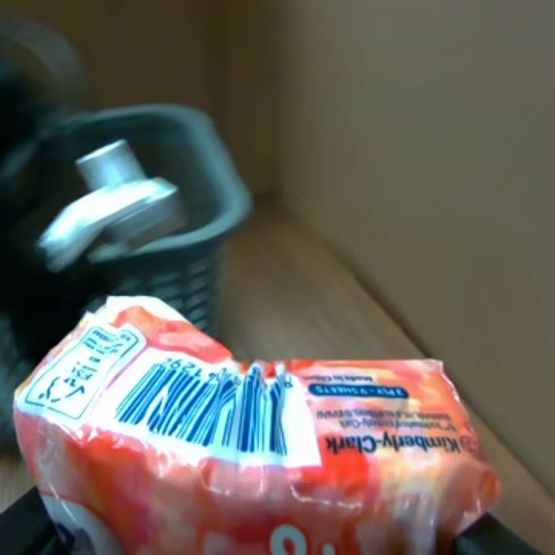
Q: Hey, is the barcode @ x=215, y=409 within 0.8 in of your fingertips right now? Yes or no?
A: no
